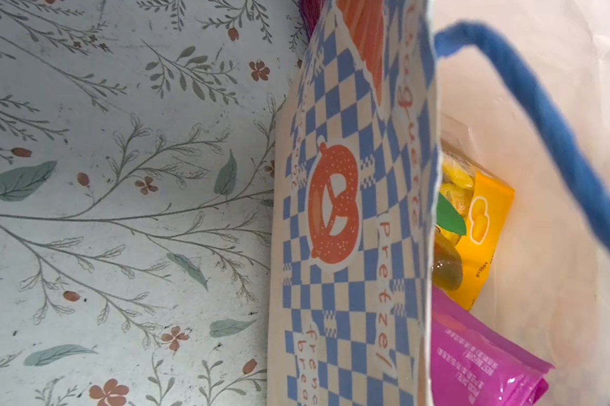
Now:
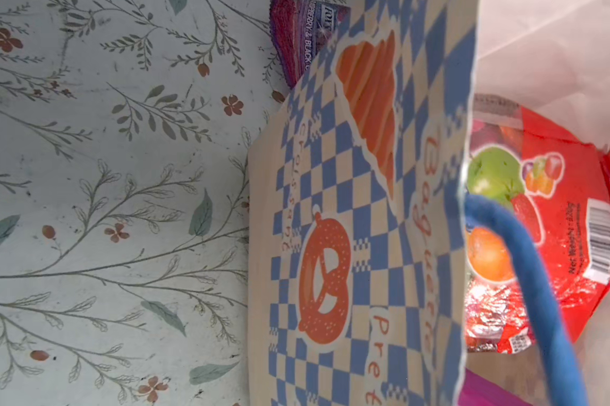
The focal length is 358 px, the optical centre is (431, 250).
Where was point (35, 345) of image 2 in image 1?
[68, 286]
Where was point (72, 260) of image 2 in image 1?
[104, 208]
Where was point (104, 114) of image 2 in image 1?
[138, 70]
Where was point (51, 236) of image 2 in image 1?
[86, 183]
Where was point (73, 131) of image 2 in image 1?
[109, 84]
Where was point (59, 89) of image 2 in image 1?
[97, 43]
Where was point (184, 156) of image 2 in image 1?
[212, 117]
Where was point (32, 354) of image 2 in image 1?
[65, 294]
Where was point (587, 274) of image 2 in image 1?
hidden
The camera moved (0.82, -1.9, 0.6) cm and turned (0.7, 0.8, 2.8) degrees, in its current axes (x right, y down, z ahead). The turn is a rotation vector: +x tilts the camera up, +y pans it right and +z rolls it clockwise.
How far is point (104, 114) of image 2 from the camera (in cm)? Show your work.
Same point in image 1: (138, 70)
Lens distortion: small, but non-square pixels can throw off triangulation
Depth ≈ 25.1 cm
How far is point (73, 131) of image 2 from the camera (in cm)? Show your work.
Same point in image 1: (109, 84)
Lens distortion: small, but non-square pixels can throw off triangulation
Depth ≈ 24.1 cm
